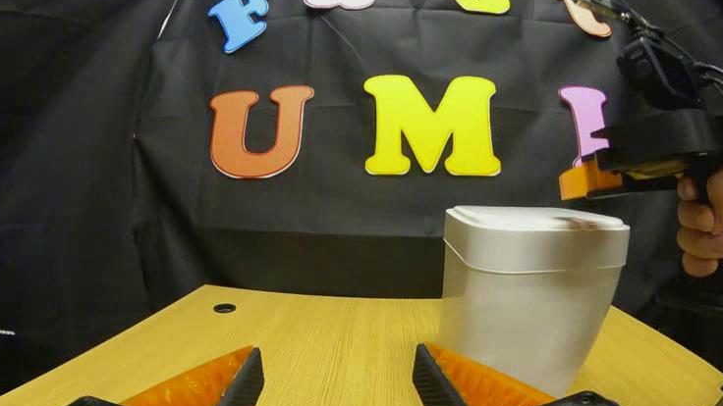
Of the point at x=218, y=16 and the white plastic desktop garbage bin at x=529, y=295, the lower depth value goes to the white plastic desktop garbage bin at x=529, y=295.
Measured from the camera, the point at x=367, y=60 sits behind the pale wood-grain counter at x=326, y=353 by 32.5 cm.
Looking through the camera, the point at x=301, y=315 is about 61.3 cm away.
